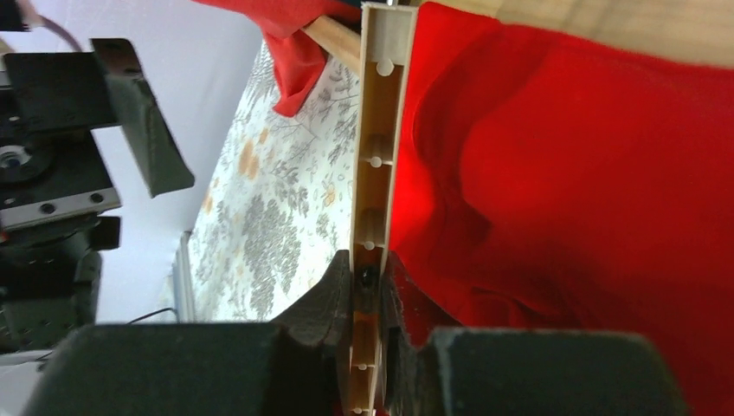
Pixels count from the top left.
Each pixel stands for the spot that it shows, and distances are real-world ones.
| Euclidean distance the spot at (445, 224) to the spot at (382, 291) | 8.0 cm |
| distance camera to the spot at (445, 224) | 17.0 cm |
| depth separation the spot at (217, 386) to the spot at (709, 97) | 7.5 cm |
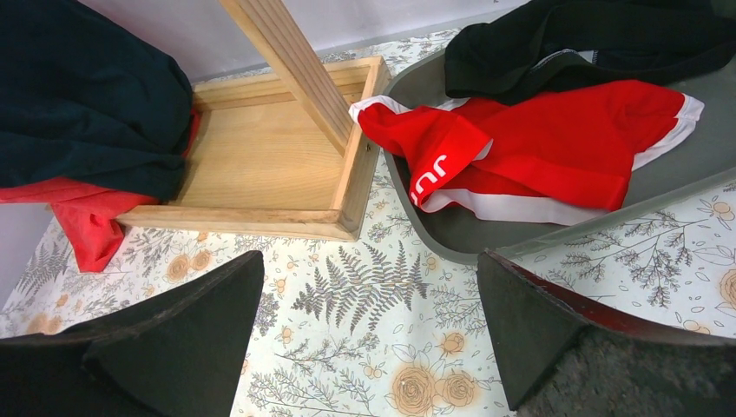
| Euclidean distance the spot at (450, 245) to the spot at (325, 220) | 13.2 cm |
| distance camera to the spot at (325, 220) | 39.8 cm |
